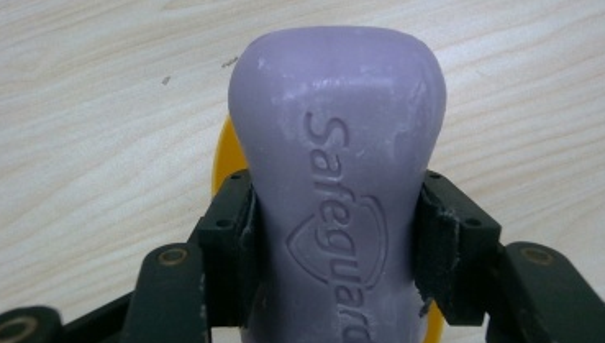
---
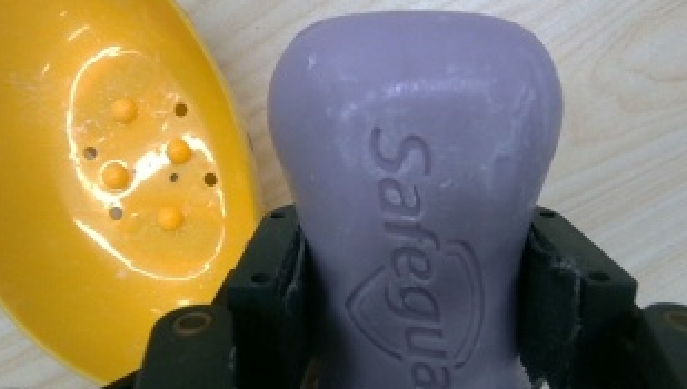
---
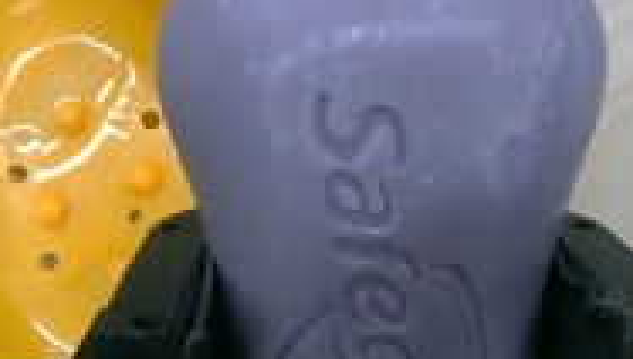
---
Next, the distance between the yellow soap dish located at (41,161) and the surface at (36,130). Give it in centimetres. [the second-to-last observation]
Around 0.9 cm, point to point.
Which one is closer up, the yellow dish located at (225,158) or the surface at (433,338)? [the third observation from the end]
Looks like the surface at (433,338).
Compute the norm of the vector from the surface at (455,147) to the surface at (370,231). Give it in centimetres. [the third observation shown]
Around 1.2 cm.
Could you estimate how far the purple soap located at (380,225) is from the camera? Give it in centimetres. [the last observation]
It's 7.3 cm away.
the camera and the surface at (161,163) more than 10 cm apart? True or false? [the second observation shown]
True.
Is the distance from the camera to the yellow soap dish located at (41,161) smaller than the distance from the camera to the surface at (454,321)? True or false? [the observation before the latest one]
False.
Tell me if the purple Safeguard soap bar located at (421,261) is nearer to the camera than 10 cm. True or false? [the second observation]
True.
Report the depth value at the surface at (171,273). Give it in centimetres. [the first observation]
6.4 cm, roughly.
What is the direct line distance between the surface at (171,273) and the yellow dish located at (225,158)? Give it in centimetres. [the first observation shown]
Around 6.1 cm.
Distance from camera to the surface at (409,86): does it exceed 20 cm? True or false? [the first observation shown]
False.
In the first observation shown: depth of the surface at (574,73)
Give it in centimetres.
That's 17.8 cm.
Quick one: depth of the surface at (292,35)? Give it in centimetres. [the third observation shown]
7.0 cm.
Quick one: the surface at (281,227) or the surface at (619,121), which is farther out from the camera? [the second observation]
The surface at (619,121) is more distant.
